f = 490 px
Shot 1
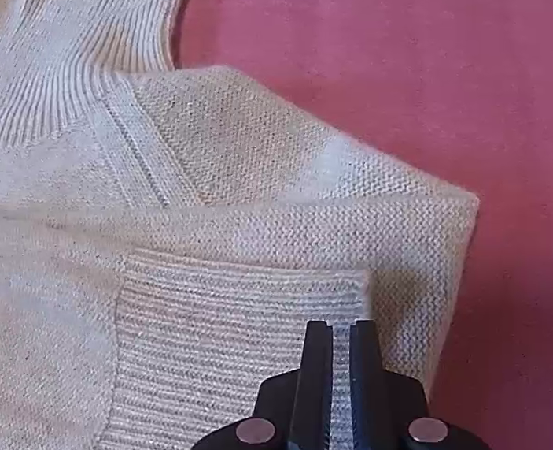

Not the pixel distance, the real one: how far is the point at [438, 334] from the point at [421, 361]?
1.0 cm
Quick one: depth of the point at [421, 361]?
13.4 cm
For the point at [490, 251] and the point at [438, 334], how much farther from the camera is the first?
2.5 cm
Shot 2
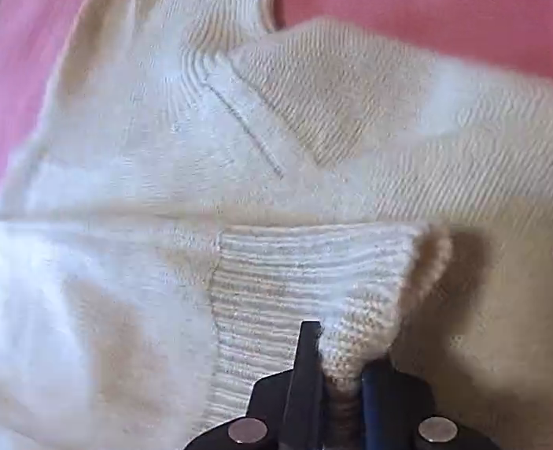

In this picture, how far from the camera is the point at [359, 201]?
14.9 cm
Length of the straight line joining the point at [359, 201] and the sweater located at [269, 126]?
5.3 cm
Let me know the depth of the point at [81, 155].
26.9 cm
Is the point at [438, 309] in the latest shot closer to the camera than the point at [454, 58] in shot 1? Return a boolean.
true
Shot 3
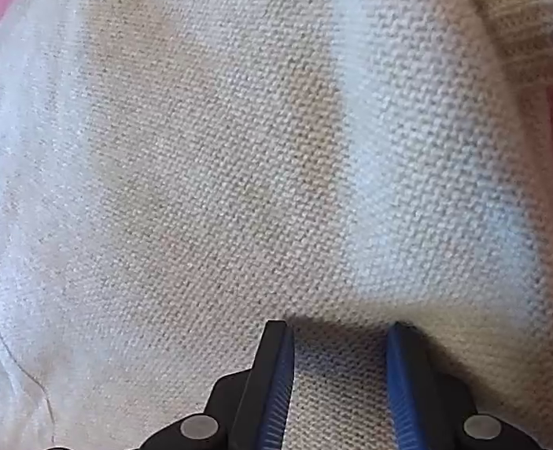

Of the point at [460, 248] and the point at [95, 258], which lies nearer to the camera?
the point at [460, 248]
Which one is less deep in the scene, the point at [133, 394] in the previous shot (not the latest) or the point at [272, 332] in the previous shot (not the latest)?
the point at [272, 332] in the previous shot (not the latest)
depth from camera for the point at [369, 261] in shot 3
11.3 cm
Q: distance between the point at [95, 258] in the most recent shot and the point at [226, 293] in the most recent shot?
6.9 cm
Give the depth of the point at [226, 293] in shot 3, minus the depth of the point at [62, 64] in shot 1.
-8.0 cm
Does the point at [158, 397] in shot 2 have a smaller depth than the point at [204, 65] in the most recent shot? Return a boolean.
false
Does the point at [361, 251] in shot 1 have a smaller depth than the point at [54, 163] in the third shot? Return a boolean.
true
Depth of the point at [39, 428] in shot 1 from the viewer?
15.5 cm
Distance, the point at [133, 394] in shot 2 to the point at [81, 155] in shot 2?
15.1 cm
